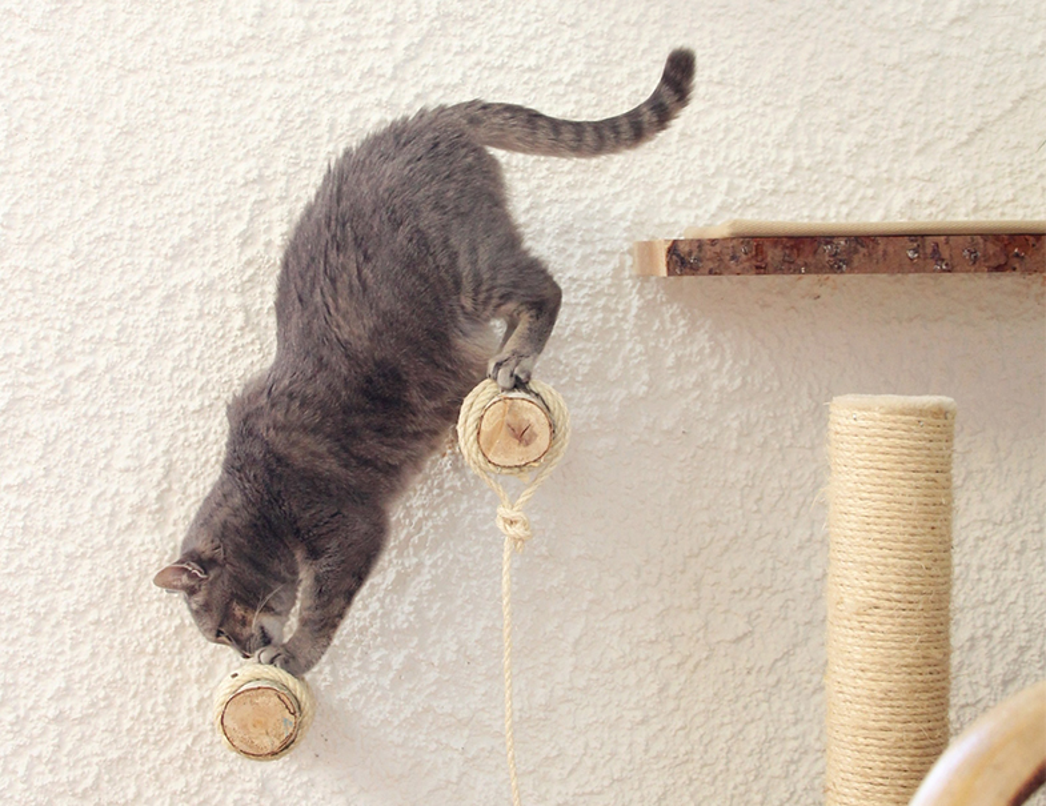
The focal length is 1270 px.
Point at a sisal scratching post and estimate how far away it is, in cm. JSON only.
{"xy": [885, 596], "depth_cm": 95.0}
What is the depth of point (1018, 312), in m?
1.182
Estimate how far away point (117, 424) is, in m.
1.155
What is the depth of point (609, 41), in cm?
118.2
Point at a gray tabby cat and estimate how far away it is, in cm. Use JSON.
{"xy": [379, 359], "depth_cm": 107.4}
